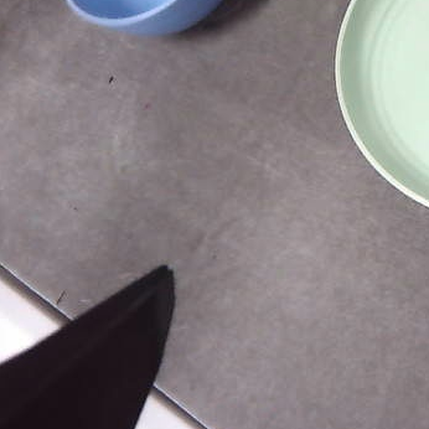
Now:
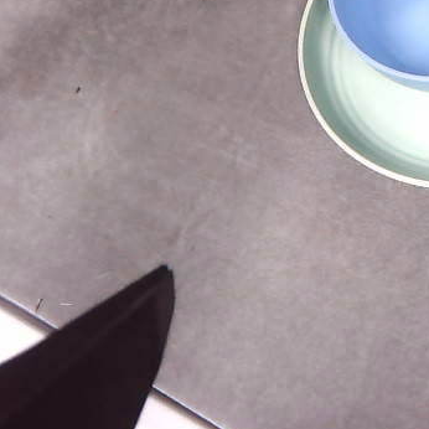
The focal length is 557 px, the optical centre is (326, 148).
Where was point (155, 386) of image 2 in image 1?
[166, 393]
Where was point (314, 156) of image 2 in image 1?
[345, 171]
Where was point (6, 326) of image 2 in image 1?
[26, 316]
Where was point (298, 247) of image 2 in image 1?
[321, 267]
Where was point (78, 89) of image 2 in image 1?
[111, 79]
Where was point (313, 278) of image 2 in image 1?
[335, 302]
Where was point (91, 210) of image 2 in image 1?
[116, 206]
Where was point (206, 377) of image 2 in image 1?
[219, 393]
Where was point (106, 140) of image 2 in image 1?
[135, 135]
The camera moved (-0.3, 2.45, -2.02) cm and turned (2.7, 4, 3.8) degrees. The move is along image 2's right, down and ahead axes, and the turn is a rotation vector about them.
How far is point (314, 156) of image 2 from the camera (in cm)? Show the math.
Same point in image 1: (345, 171)
Lens distortion: small
Without the rotation = (345, 171) rotated by (-2.7, -4, -3.8) degrees = (308, 197)
Disparity in y = 197 - 156 = 41 px
Pixels from centre = 197 - 148 = 49 px
Depth = (focal length * move down - pixels from centre * move ahead) / disparity = (557 * 2.45 - 49 * (-2.02)) / 41 = (1364.65 - (-98.98)) / 41 = 1463.63 / 41 = 35.7 cm
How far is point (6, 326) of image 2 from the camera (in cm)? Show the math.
Same point in image 1: (26, 316)
Lens distortion: small
Without the rotation = (26, 316) rotated by (-2.7, -4, -3.8) degrees = (-18, 375)
Disparity in y = 375 - 326 = 49 px
Pixels from centre = 375 - 148 = 227 px
Depth = (focal length * move down - pixels from centre * move ahead) / disparity = (557 * 2.45 - 227 * (-2.02)) / 49 = (1364.65 - (-458.54)) / 49 = 1823.19 / 49 = 37.2 cm
